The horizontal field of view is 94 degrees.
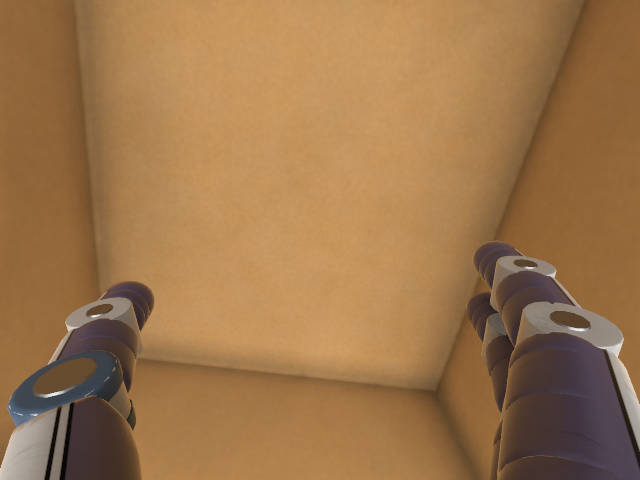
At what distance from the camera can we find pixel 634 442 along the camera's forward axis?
0.136 feet

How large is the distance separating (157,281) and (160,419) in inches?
5.55

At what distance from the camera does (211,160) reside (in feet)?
0.97

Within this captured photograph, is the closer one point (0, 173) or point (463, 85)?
point (0, 173)

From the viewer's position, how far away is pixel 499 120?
0.29 meters

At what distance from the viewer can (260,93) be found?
0.912 ft

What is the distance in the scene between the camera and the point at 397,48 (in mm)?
269

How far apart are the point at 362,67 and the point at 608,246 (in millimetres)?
237

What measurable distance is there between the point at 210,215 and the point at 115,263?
123mm

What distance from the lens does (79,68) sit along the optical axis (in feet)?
0.87

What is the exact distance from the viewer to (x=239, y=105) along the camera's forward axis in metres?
0.28

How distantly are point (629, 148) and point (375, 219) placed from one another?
195 mm

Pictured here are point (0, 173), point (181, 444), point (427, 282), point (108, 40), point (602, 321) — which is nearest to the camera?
point (602, 321)

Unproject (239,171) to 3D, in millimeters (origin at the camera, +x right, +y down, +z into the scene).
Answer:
(-81, -69, 301)

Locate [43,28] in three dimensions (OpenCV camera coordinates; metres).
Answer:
(-0.207, -0.158, 0.226)

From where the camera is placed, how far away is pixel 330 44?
10.48 inches

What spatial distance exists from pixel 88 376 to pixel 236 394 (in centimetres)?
31.5

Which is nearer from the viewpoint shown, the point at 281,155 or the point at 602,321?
the point at 602,321

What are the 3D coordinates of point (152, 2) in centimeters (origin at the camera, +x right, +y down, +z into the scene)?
(-14.1, -19.9, 25.3)

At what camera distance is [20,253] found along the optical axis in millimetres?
234

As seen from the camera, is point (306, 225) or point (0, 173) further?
point (306, 225)

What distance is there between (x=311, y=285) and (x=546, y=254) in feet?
0.74

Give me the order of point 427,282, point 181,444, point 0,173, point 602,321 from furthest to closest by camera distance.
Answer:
point 427,282 → point 181,444 → point 0,173 → point 602,321
